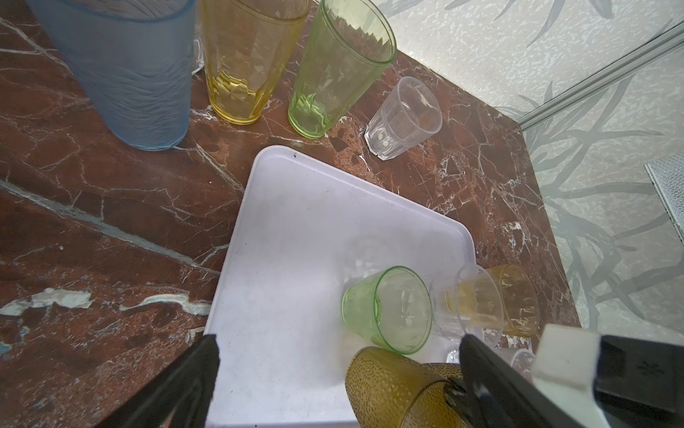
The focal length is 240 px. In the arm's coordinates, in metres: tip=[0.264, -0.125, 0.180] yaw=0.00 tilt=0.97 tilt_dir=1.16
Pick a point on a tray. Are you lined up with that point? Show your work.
Tray: pixel (324, 229)
Going straight down, the gripper lands at: (252, 331)
Error right in the picture ≈ 0.071 m
Error up in the picture ≈ 0.106 m
Picture right, in the arm's axes = (cos(yaw), sin(yaw)) = (cos(0.00), sin(0.00)) = (1.000, 0.000)
Picture up, in the arm's axes = (-sin(yaw), cos(yaw)) = (0.000, 1.000)
Move = error right × picture right + error up × picture up = 0.071 × (1.000, 0.000) + 0.106 × (0.000, 1.000) = (0.071, 0.106) m
Target = tip + move = (0.264, -0.125) + (0.071, 0.106) = (0.335, -0.019) m
Length of the move = √(0.071² + 0.106²) = 0.128 m
Lined up (within 0.02 m)? 0.128 ≥ 0.02, so no
